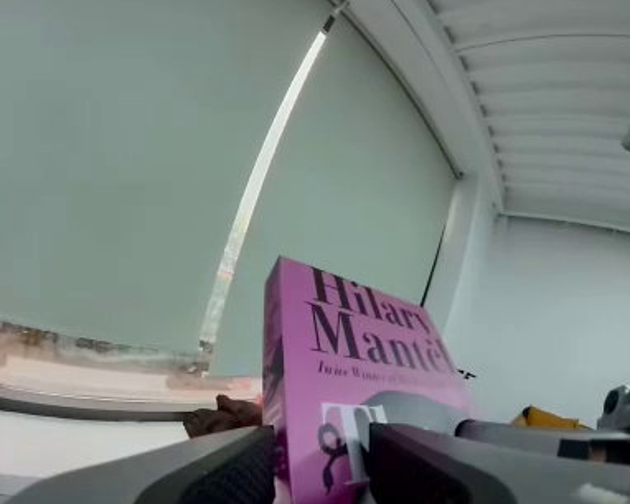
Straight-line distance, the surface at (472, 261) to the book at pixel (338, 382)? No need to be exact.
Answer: It comes to 2.5 metres.
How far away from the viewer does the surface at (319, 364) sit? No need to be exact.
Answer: 0.1 metres from the camera.
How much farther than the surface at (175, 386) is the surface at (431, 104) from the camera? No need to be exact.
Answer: About 0.7 metres further away.
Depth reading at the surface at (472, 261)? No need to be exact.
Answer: About 2.2 metres.
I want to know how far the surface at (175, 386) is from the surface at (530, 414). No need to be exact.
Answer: I'd say 3.1 metres.
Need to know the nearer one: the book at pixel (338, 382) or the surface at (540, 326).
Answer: The book at pixel (338, 382), it seems.
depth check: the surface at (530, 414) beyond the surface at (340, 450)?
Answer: yes
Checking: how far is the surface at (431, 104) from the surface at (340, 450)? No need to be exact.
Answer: It comes to 2.2 metres.
